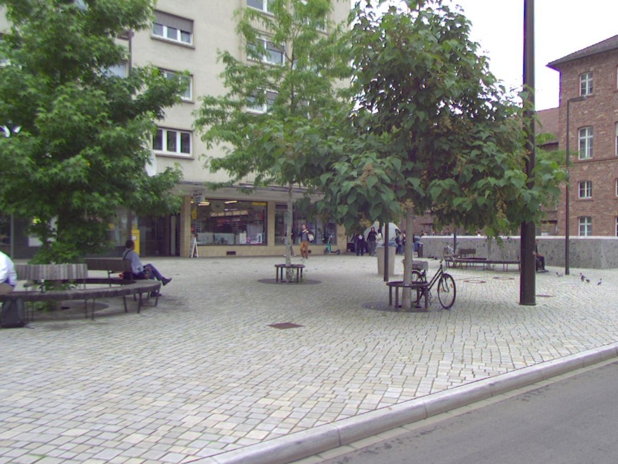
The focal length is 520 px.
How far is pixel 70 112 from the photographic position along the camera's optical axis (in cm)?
898

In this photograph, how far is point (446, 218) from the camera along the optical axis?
12.2m

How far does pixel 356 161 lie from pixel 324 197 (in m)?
0.86

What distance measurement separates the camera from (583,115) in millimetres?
40024

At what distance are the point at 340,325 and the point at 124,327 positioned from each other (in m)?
3.48

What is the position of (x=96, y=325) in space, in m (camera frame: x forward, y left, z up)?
(8.47, 3.39, -1.44)

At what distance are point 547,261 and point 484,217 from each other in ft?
59.3

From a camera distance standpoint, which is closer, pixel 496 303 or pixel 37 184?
pixel 37 184

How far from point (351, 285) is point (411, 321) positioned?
627cm

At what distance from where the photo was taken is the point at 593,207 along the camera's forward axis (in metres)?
39.2

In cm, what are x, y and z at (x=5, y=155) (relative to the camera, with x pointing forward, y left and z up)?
(835, 473, 115)

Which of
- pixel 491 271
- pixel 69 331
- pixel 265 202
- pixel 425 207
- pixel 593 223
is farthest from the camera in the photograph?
pixel 593 223

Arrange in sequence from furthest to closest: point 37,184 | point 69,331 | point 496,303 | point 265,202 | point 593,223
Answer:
point 593,223
point 265,202
point 496,303
point 37,184
point 69,331

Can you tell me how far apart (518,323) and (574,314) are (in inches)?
75.7

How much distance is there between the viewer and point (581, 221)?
132 ft

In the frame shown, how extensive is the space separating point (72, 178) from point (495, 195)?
7309 mm

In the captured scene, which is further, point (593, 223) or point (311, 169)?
point (593, 223)

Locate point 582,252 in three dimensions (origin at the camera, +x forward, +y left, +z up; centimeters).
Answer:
(2558, -1354, -98)

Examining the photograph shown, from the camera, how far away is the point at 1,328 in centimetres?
808

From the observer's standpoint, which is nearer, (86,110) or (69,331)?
(69,331)

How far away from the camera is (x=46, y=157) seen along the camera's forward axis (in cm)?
925

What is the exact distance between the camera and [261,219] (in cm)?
3038

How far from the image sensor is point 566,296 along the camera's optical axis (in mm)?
13829
